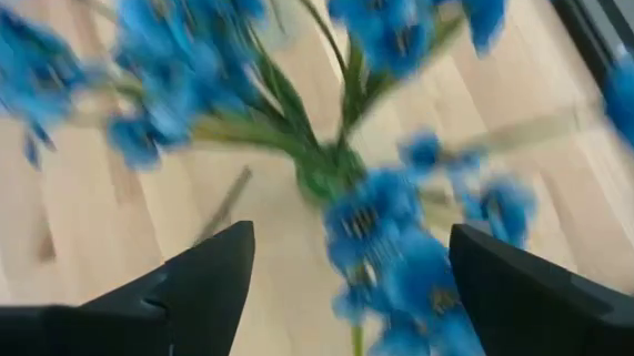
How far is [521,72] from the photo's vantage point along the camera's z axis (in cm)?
42.3

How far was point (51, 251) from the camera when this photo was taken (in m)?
0.349

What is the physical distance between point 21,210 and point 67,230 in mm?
51

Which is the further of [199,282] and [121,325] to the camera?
[199,282]

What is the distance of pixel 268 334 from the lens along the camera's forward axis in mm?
344

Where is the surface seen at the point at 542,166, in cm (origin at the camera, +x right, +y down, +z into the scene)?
(25.4, -1.3, 39.8)

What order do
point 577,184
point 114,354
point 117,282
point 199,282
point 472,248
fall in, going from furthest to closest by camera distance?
point 577,184
point 117,282
point 472,248
point 199,282
point 114,354

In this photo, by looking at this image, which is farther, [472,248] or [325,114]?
[325,114]

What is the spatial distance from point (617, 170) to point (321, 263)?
1.164ft

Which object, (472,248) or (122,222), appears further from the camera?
(122,222)

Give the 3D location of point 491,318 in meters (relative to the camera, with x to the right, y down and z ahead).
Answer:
(0.041, 0.033, 0.085)

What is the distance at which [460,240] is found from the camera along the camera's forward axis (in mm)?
99

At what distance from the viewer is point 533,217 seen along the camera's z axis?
1.262 ft

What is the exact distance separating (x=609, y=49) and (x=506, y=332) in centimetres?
49.5

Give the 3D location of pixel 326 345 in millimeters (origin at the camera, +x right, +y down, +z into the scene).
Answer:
(10, 161, 345)

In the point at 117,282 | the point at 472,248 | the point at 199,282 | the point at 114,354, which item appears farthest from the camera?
the point at 117,282

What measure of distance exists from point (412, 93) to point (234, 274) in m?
0.368

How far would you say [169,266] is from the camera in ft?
0.239

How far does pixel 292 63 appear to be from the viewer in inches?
16.10

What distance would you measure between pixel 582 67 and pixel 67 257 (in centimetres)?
61.1

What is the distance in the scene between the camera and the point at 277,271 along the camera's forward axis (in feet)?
1.172

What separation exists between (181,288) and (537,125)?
451 millimetres

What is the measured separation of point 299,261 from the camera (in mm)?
361
